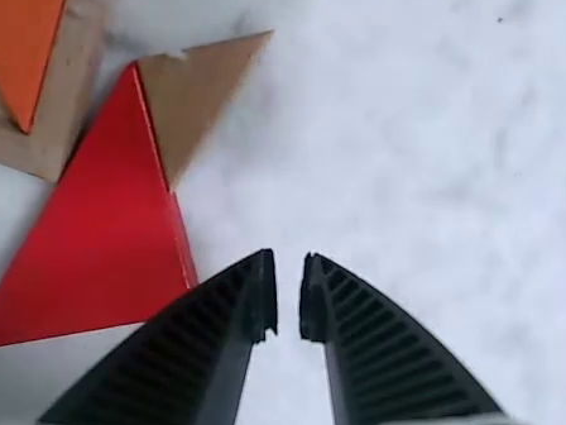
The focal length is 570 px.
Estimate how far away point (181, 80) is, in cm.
14.0
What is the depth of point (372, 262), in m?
0.16
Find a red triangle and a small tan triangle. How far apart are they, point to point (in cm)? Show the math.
Red triangle: at (104, 259), depth ≈ 15.2 cm
Small tan triangle: at (187, 91), depth ≈ 14.1 cm
Difference across the image ≈ 4.9 cm
Depth difference = 15.2 − 14.1 = 1.1 cm
Straight-line distance = √(difference across the image² + depth difference²) = √(4.9² + 1.1²) = 5.0 cm
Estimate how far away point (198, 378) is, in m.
0.09
